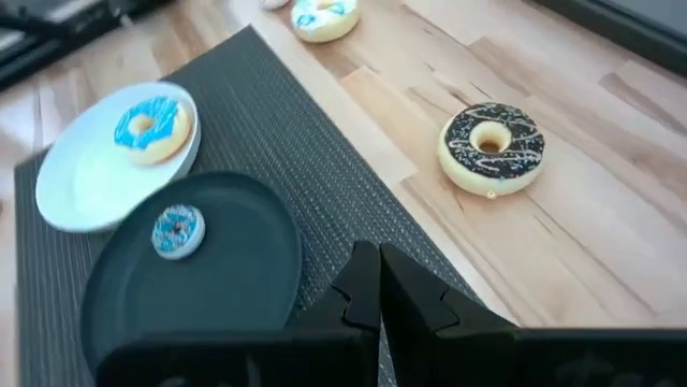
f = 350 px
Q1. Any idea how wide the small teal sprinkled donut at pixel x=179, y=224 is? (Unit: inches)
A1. Probably around 1.9 in.

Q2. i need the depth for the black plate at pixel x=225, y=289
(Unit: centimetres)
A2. Approximately 28.8 cm.

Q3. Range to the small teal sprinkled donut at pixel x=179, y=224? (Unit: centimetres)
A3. Roughly 31.5 cm from the viewpoint.

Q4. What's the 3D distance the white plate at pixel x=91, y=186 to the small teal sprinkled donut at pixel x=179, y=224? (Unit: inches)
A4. Straight line: 6.2 in.

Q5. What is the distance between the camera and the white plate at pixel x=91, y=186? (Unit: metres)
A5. Approximately 0.388 m.

